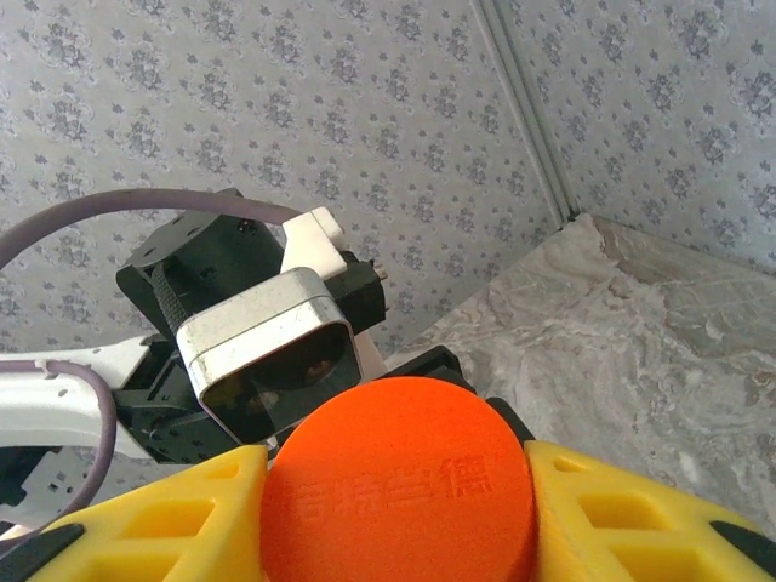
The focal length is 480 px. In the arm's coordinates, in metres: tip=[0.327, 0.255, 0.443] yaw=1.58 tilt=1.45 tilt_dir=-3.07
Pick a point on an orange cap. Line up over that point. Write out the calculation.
Orange cap: pixel (400, 486)
Where the gripper would land: (395, 470)
Offset right in the image ≈ 0.006 m
Offset up in the image ≈ -0.012 m
Image right, in the arm's axes = (cos(yaw), sin(yaw)) = (cos(1.58), sin(1.58)) = (-0.009, 1.000)
Image up, in the arm's axes = (-sin(yaw), cos(yaw)) = (-1.000, -0.009)
Move = offset right × image right + offset up × image up = 0.006 × (-0.009, 1.000) + (-0.012) × (-1.000, -0.009) = (0.012, 0.006) m
Goal = tip + move = (0.327, 0.255) + (0.012, 0.006) = (0.339, 0.261) m
Distance to move = √(0.012² + 0.006²) = 0.013 m
Lined up before the move (within 0.02 m)? 0.013 < 0.02, so yes
